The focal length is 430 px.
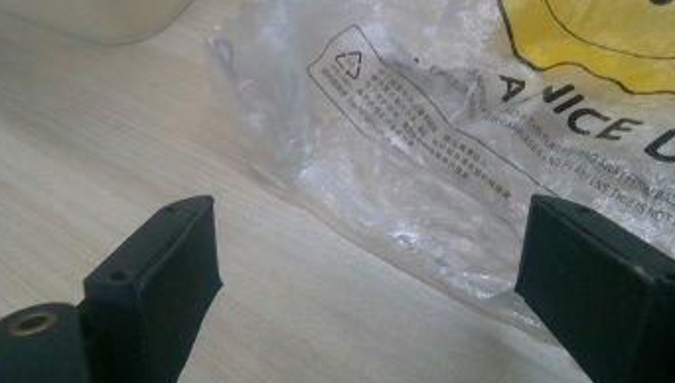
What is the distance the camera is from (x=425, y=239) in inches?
5.40

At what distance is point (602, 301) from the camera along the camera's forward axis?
7.4 cm

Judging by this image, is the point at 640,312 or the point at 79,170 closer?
the point at 640,312

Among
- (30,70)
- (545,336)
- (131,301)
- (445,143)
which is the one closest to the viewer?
(131,301)

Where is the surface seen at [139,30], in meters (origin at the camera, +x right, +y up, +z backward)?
(-0.089, 0.072, -0.188)

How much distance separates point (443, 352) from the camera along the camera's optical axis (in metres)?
0.12

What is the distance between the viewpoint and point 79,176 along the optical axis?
0.541 ft

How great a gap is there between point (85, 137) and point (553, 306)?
177 mm

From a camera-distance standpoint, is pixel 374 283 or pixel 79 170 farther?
pixel 79 170

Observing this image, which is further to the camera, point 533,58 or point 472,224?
point 533,58

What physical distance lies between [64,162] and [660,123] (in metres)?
0.21

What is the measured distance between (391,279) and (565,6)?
0.12 m

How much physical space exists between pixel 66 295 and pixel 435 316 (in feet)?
0.40

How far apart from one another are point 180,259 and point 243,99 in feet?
0.24

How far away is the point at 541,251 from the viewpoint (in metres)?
0.09

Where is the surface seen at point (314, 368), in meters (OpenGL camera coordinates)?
(-0.007, -0.051, -0.125)

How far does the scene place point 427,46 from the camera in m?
0.17

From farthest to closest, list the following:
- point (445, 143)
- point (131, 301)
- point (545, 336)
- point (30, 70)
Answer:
point (30, 70)
point (445, 143)
point (545, 336)
point (131, 301)

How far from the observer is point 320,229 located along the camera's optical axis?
0.472 ft

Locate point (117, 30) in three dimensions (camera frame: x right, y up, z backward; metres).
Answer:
(-0.097, 0.071, -0.186)

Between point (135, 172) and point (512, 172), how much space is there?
0.14 m

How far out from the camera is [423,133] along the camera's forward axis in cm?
15.2

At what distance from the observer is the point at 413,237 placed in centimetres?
13.8
